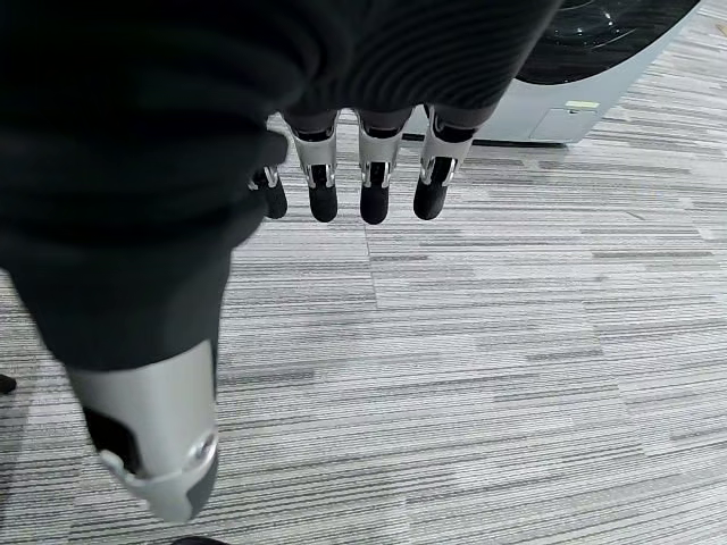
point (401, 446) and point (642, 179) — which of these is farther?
point (642, 179)

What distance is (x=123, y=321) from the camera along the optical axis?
0.053 metres

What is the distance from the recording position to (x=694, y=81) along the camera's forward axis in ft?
4.014

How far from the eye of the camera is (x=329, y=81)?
71 millimetres

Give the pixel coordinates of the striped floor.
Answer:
[511, 374]

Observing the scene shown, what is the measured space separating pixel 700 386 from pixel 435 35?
96.5 centimetres

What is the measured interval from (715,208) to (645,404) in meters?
0.667

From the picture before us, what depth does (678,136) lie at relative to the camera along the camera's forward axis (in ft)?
3.467

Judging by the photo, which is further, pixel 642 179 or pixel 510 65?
pixel 642 179

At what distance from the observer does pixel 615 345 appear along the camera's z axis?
27.93 inches

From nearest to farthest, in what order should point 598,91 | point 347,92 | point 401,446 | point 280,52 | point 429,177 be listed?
point 280,52, point 347,92, point 429,177, point 401,446, point 598,91

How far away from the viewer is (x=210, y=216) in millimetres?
55

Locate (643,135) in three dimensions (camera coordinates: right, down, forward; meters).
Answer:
(0.863, -0.441, 1.032)

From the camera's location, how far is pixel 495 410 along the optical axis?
2.014 ft

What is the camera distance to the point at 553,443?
604mm

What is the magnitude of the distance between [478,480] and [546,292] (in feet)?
1.323

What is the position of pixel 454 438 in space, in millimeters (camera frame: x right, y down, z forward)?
(179, 246, 583)

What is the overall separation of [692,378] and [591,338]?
0.219 m
